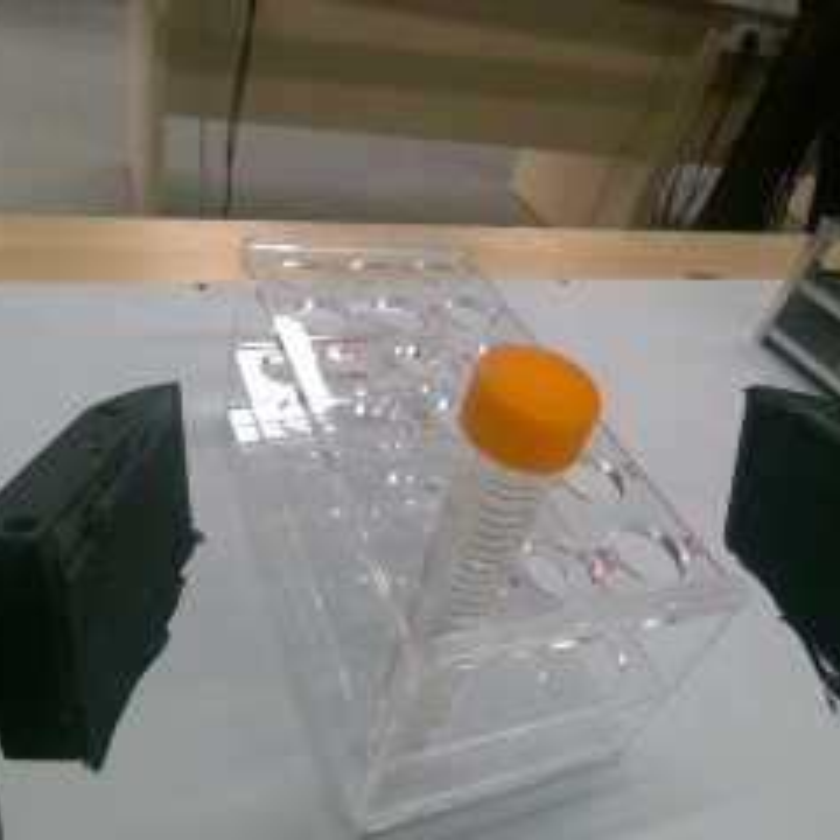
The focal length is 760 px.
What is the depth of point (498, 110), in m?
1.588
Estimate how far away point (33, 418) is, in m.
0.262
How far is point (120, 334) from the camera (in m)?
0.308
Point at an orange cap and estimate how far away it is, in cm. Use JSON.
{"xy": [526, 411], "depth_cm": 11.4}
